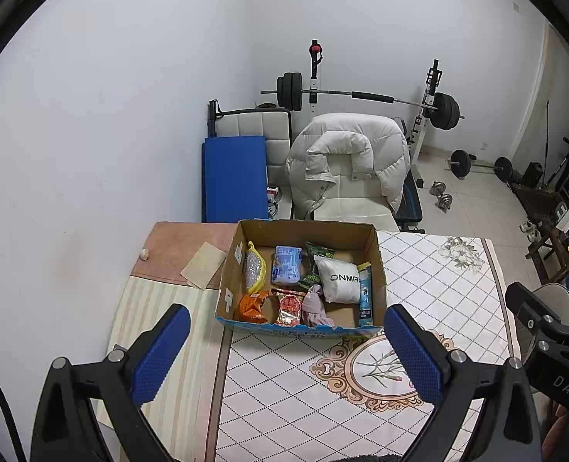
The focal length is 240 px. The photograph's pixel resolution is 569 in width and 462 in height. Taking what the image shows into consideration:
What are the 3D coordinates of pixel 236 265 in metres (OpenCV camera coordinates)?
(-0.118, 0.084, 0.574)

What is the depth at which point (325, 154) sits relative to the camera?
0.975 meters

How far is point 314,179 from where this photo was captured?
41.18 inches

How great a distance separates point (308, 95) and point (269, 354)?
192.0cm

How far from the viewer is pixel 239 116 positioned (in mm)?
1056

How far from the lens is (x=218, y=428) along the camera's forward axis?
14.56 inches

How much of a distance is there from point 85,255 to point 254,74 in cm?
180.3

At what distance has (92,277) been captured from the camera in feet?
1.519

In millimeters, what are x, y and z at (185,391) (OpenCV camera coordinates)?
(-232, 372, 422)

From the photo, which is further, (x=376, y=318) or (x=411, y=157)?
(x=411, y=157)

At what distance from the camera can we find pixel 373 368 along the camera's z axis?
442 millimetres

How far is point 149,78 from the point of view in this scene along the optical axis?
1.866 ft

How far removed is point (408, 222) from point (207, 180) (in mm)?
1357

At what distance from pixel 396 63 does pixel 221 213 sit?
1.915 meters

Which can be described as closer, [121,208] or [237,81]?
[121,208]

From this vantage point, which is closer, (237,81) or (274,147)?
(274,147)

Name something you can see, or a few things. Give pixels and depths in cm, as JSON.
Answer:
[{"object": "orange pack", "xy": [252, 307], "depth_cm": 49.8}, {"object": "red pack", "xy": [289, 311], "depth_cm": 50.3}, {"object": "white puffer jacket", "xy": [346, 143], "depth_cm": 95.5}, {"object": "barbell rack", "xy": [372, 96], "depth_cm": 155.3}, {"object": "light blue pack", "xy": [286, 270], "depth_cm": 56.7}, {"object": "open cardboard box", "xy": [375, 268], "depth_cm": 51.6}]

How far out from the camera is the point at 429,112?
61.11 inches
